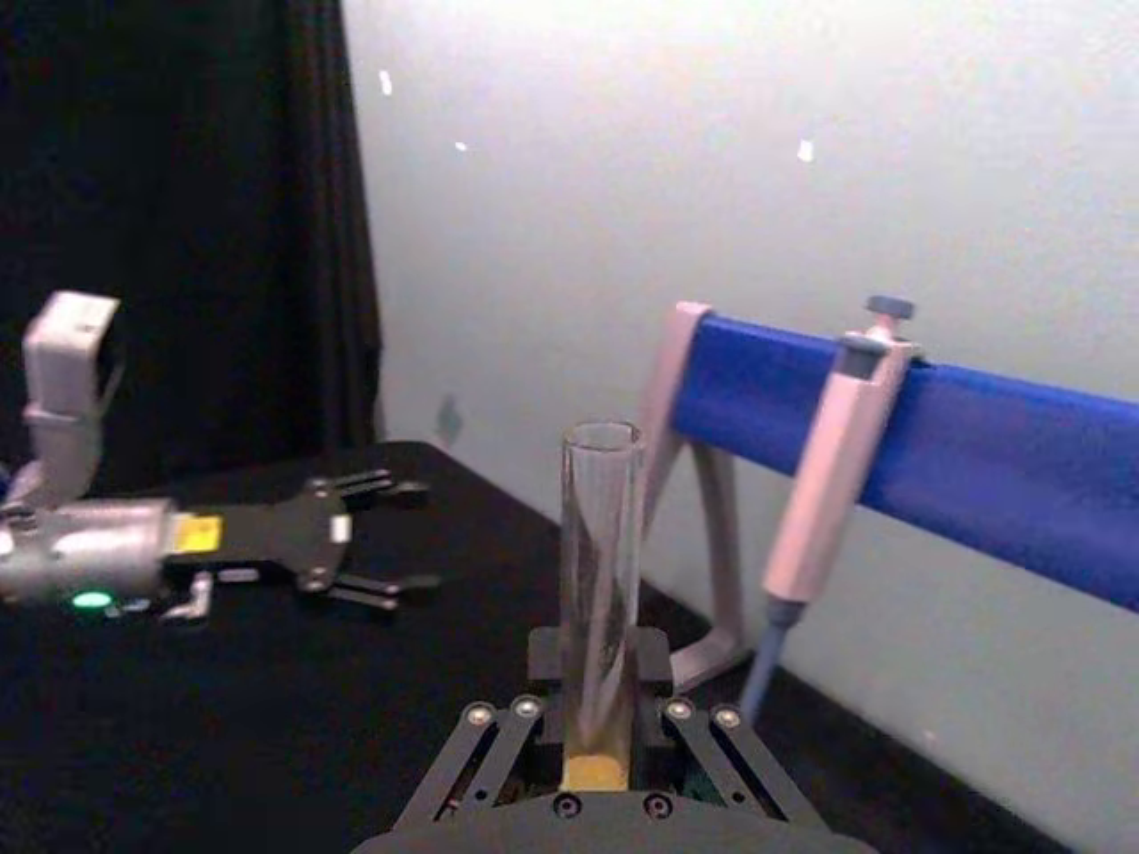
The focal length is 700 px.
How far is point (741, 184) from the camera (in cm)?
48.2
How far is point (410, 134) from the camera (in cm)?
84.4
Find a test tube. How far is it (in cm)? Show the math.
Pixel: (607, 632)
Edge pixels: (562, 606), (637, 607)
Apparent size = sqrt((637 - 562)^2 + (607 - 606)^2) = 75 px
True size: about 1.5 cm
Depth = focal length * true size / apparent size = 700 * 1.5 / 75 = 14.0 cm
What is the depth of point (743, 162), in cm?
47.7
